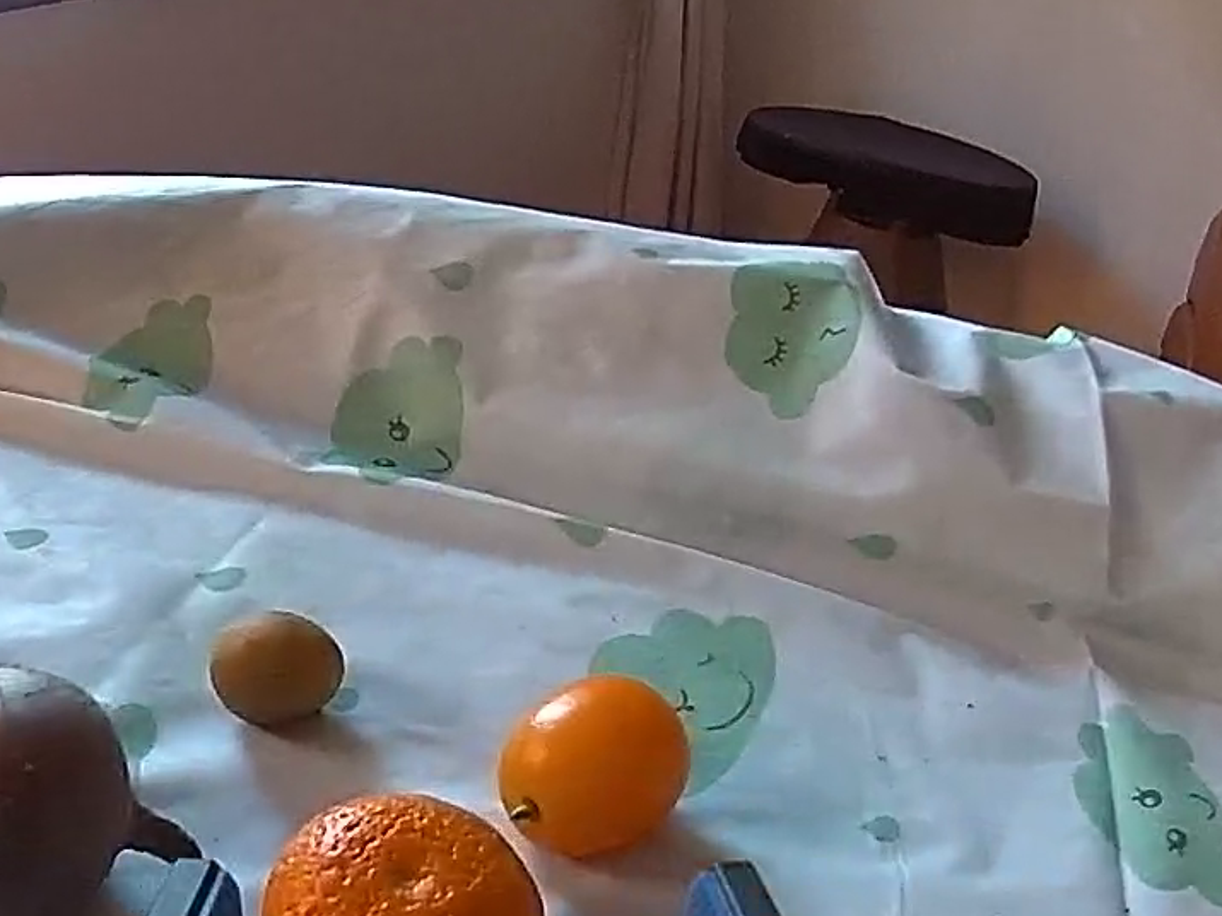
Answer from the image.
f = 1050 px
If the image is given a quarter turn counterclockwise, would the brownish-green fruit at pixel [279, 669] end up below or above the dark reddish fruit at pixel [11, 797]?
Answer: Above.
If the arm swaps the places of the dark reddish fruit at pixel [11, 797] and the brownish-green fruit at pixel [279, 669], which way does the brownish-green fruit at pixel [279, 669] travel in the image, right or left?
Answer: Left.
